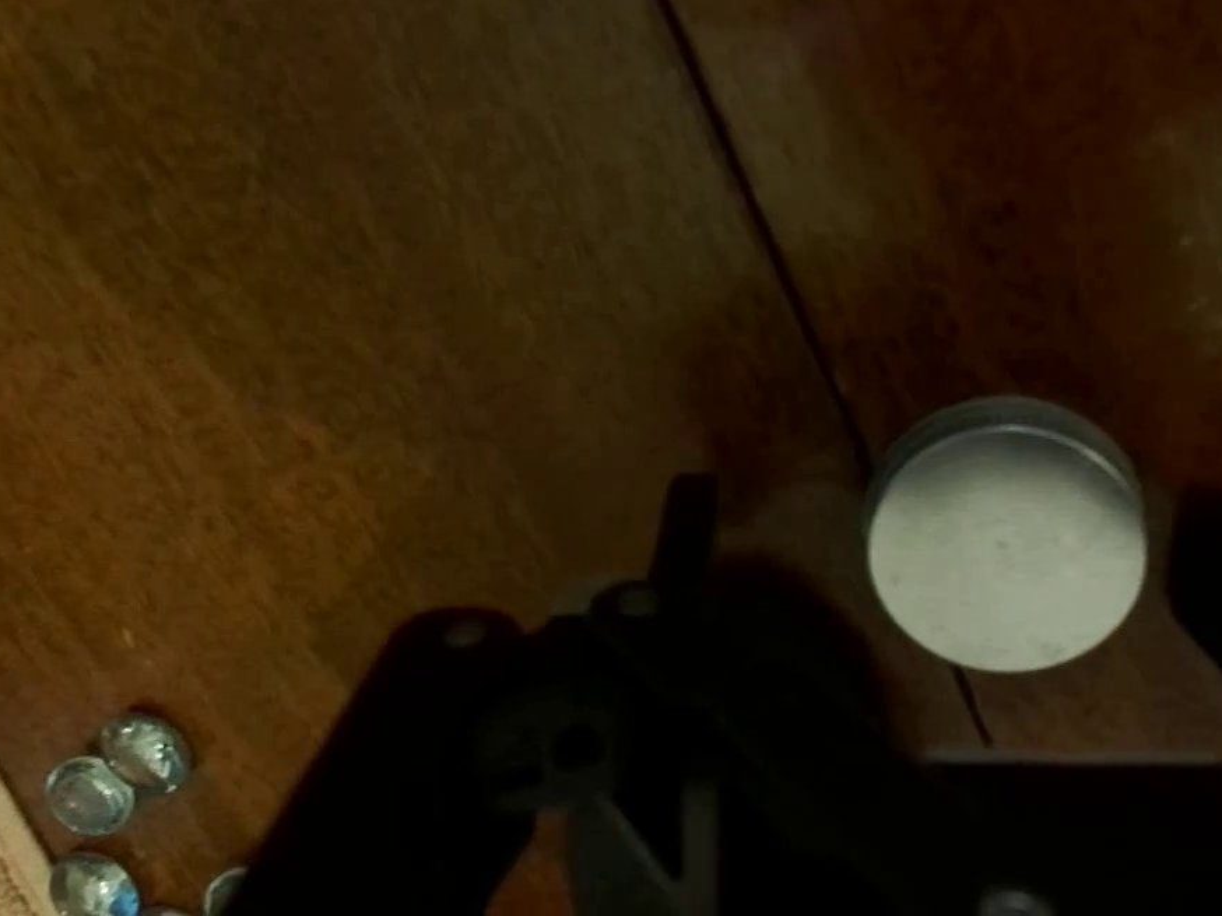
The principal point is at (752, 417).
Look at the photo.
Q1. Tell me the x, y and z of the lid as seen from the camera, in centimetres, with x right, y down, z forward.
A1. [3.8, 2.0, 15.5]

